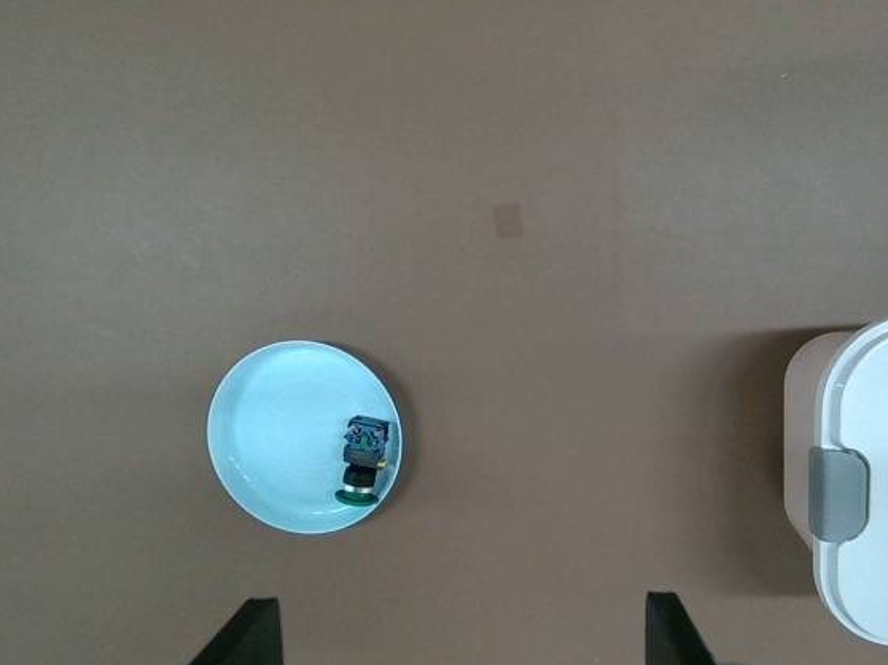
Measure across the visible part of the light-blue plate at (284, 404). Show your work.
Real size: about 18.2 cm
Edge pixels: (239, 503), (370, 371)
Apparent size = sqrt((370 - 239)^2 + (503 - 371)^2) = 186 px
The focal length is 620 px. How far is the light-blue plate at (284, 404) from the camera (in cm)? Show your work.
Distance = focal length * real size / apparent size = 620 * 18.2 / 186 = 60.7 cm
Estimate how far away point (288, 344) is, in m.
0.56
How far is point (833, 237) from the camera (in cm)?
53.9
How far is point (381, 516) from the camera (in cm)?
59.9
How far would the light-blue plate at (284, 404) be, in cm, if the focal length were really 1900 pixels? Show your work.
Distance = focal length * real size / apparent size = 1900 * 18.2 / 186 = 185.9 cm
